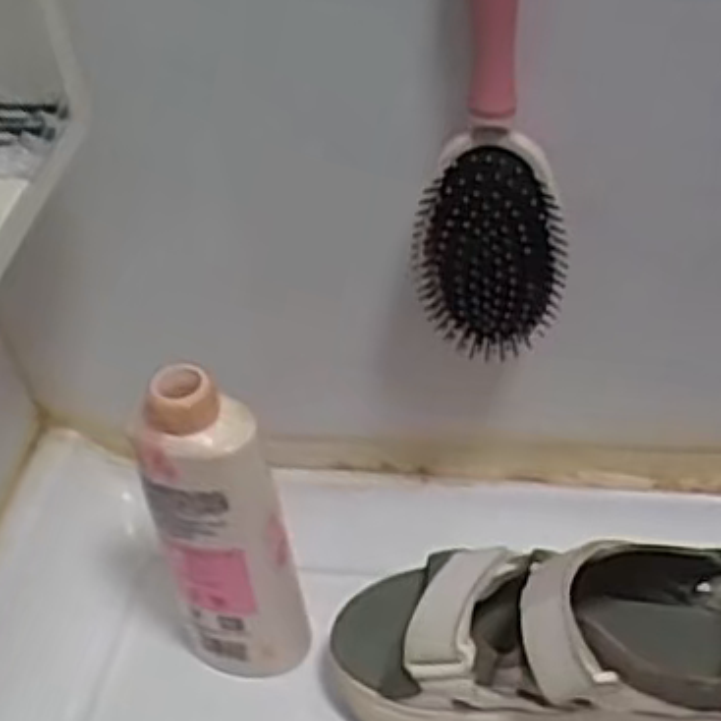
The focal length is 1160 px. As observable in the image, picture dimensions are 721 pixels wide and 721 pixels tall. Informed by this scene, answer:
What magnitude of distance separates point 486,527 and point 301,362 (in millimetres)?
149

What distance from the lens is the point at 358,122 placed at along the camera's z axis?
1.887 feet

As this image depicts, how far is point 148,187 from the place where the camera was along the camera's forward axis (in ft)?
2.050

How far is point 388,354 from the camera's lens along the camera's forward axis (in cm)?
70.1

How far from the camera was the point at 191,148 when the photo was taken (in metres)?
0.604

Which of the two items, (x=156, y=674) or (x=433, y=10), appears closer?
(x=433, y=10)

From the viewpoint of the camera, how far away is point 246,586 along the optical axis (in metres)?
0.586

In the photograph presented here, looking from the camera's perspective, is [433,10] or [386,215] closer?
[433,10]

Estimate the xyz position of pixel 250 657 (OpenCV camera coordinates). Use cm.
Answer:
(-5.9, 16.0, 61.8)

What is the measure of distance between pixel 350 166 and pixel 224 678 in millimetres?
287

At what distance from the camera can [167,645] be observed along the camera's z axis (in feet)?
2.143

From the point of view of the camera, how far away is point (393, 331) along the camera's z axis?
69.0cm

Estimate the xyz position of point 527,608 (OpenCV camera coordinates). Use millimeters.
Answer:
(78, 116, 532)

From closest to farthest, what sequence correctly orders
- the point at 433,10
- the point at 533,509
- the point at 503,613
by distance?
the point at 433,10, the point at 503,613, the point at 533,509

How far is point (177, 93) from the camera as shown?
0.575 metres

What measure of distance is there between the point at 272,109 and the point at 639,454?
292mm

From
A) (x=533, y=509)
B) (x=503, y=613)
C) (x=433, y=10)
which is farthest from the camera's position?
(x=533, y=509)

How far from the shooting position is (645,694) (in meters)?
0.509

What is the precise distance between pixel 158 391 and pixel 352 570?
0.211 meters

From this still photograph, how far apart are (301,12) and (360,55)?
3.4 centimetres

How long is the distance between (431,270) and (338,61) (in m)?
0.103

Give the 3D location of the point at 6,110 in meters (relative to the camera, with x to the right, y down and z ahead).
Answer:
(-0.141, -0.099, 0.484)

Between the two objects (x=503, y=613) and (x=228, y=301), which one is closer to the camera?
(x=503, y=613)
